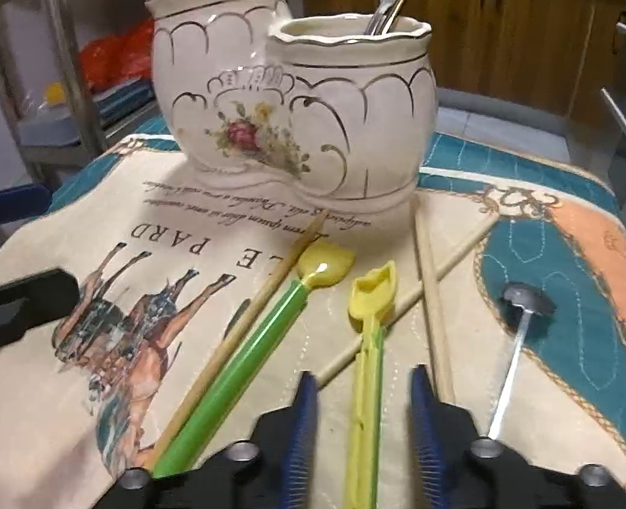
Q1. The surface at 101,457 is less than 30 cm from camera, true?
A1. Yes

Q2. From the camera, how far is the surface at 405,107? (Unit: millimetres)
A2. 156 mm

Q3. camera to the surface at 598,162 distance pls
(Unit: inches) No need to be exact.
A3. 31 in

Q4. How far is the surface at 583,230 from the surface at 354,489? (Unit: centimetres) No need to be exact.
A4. 18 cm

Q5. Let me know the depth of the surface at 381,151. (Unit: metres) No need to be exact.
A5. 0.17 m

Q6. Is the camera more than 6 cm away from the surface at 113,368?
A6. Yes

